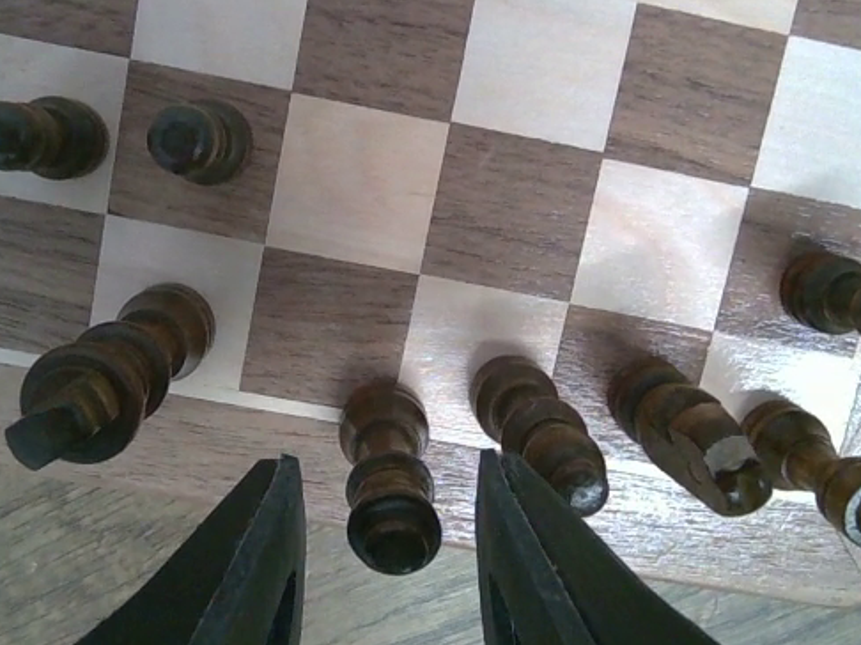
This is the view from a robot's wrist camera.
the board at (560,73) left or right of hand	right
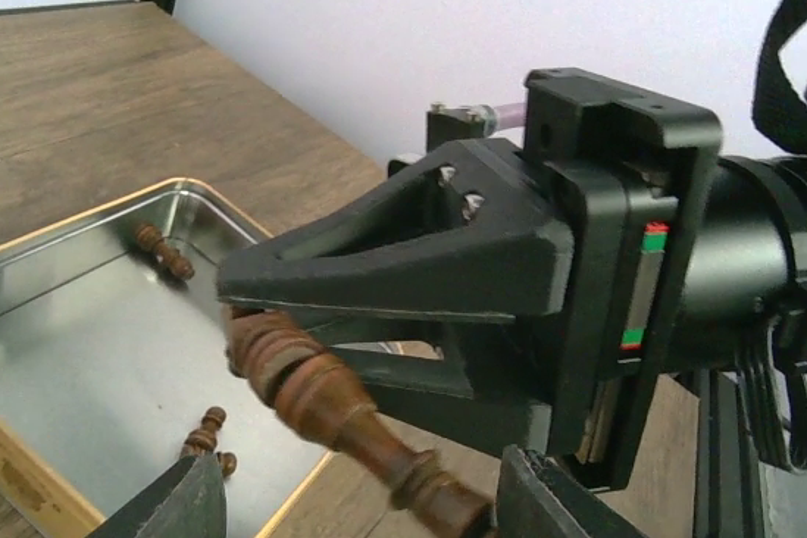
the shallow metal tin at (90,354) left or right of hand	left
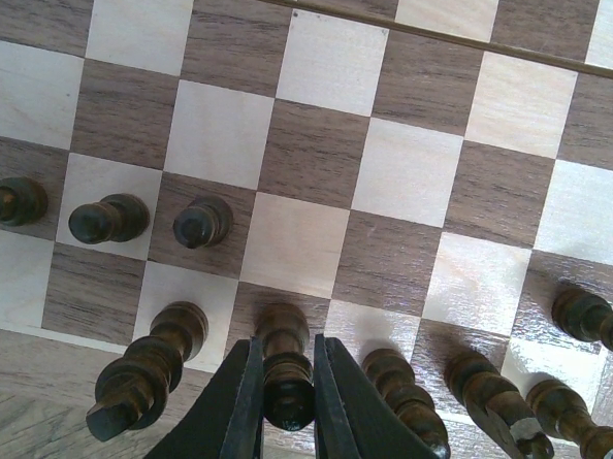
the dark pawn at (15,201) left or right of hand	left
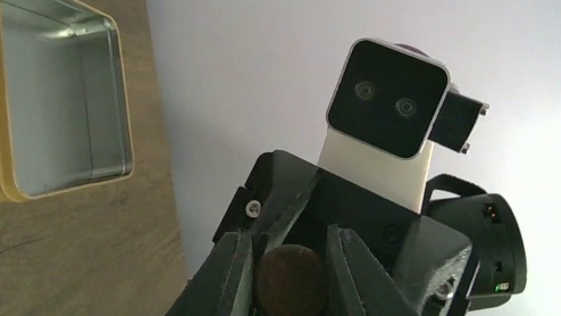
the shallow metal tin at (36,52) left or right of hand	left
